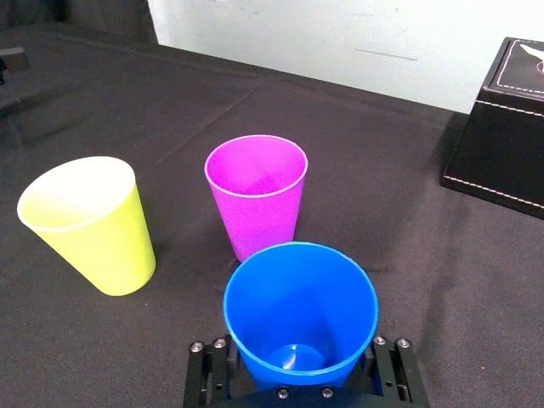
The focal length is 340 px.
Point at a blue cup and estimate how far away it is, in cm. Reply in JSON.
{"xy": [301, 302], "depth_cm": 17.6}
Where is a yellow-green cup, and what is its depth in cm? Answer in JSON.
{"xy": [82, 206], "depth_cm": 22.3}
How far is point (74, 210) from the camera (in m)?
0.219
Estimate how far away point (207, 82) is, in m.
0.482
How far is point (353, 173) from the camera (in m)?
0.327
